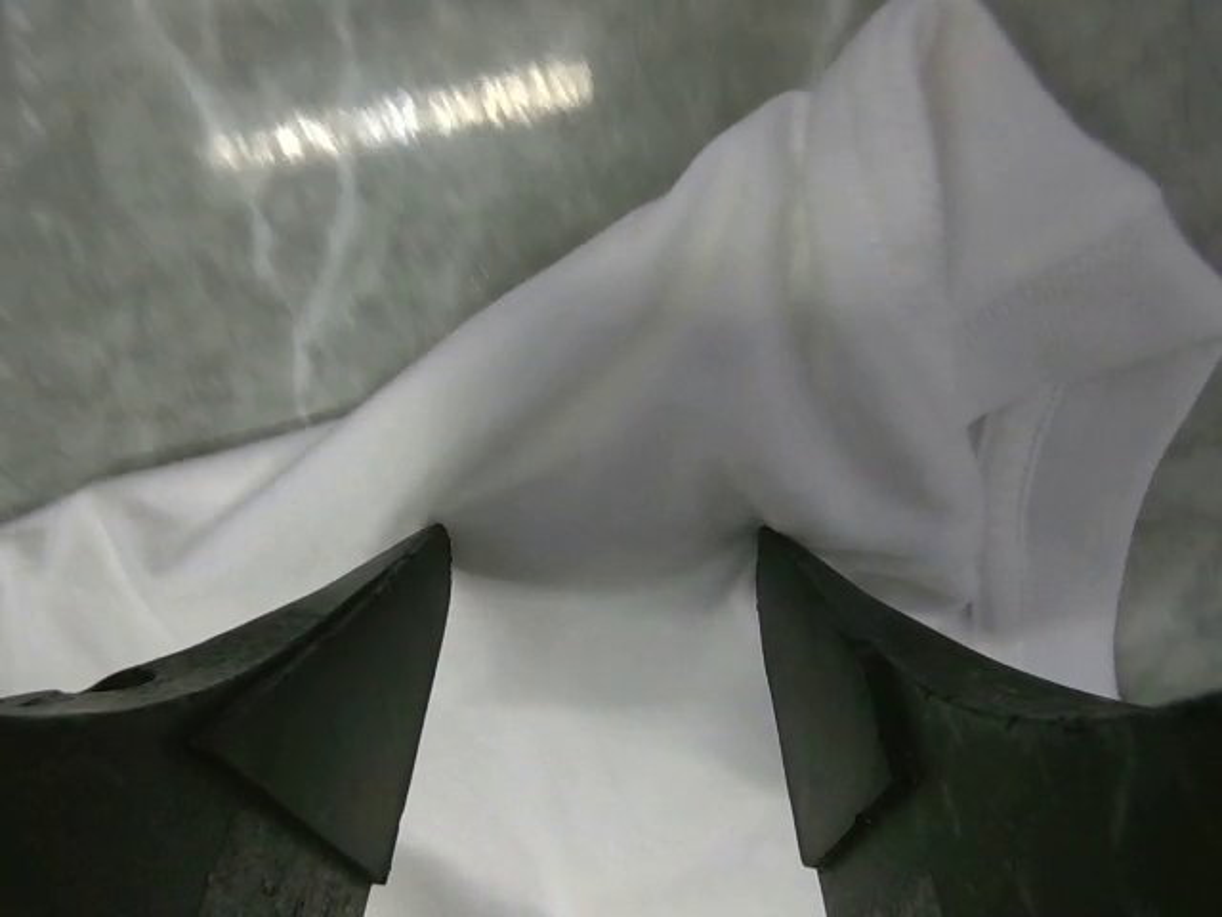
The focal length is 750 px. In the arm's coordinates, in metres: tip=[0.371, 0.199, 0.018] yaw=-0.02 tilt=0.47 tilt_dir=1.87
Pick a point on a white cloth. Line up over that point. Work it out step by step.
White cloth: pixel (909, 329)
Going straight down, the gripper lands at: (604, 534)
Error right in the picture ≈ 0.053 m
Error up in the picture ≈ 0.045 m
Picture right, in the arm's axes = (cos(yaw), sin(yaw)) = (cos(-0.02), sin(-0.02)) = (1.000, -0.020)
Picture up, in the arm's axes = (-sin(yaw), cos(yaw)) = (0.020, 1.000)
Move = error right × picture right + error up × picture up = 0.053 × (1.000, -0.020) + 0.045 × (0.020, 1.000) = (0.054, 0.044) m
Goal = tip + move = (0.371, 0.199) + (0.054, 0.044) = (0.425, 0.243) m
Length of the move = √(0.054² + 0.044²) = 0.070 m
Lined up already (within 0.02 m)? 0.070 ≥ 0.02, so no
